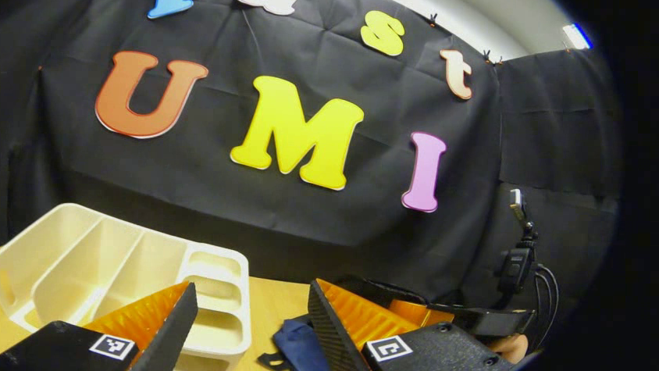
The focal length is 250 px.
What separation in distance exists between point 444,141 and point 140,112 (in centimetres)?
95.5

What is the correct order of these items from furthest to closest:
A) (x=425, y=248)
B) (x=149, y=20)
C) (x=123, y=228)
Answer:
(x=425, y=248)
(x=149, y=20)
(x=123, y=228)

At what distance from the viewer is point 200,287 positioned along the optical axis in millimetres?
282

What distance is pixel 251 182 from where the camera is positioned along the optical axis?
0.637 meters

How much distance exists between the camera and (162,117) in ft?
1.680

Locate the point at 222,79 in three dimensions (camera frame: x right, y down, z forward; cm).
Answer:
(-27.5, -33.6, 57.4)

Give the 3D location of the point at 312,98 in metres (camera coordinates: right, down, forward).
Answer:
(-0.038, -0.287, 0.679)

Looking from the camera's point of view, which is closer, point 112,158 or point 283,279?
point 112,158

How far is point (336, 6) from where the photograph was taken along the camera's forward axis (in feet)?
2.190

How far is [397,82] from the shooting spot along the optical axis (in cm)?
76.3

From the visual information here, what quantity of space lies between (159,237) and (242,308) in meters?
0.196

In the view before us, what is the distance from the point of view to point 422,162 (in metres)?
0.789

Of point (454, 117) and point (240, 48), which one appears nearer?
point (240, 48)

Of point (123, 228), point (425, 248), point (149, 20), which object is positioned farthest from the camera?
point (425, 248)

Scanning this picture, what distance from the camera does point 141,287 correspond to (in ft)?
1.023

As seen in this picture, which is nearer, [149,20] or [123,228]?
[123,228]

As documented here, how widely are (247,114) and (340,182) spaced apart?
0.348 meters

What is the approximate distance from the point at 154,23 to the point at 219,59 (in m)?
0.277

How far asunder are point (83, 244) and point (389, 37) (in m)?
1.050

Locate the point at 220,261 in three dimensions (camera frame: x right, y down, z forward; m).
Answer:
(-0.167, 0.141, 0.349)

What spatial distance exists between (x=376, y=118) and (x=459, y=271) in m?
0.656

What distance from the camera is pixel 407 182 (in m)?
0.794

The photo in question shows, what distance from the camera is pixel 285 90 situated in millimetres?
645
